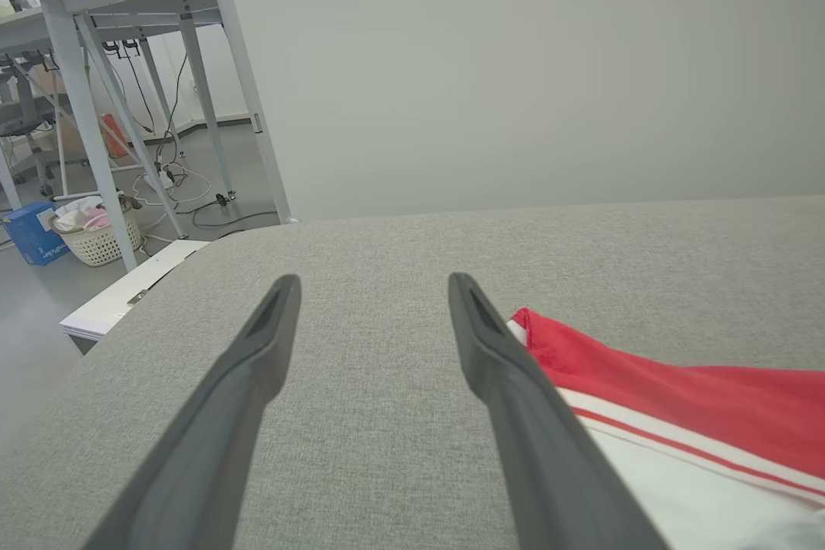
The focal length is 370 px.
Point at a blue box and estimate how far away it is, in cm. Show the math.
Pixel: (40, 243)
Opposite edges: (24, 206), (49, 262)
Apparent size = sqrt((49 - 24)^2 + (262 - 206)^2) = 61 px
Actual size: about 22.5 cm
Depth = focal length * actual size / apparent size = 370 * 22.5 / 61 = 136.5 cm
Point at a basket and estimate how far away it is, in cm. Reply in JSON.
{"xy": [94, 247], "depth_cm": 128.6}
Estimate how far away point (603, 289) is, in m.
0.286
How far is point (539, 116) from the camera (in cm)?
57.8
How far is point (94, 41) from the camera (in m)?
1.092
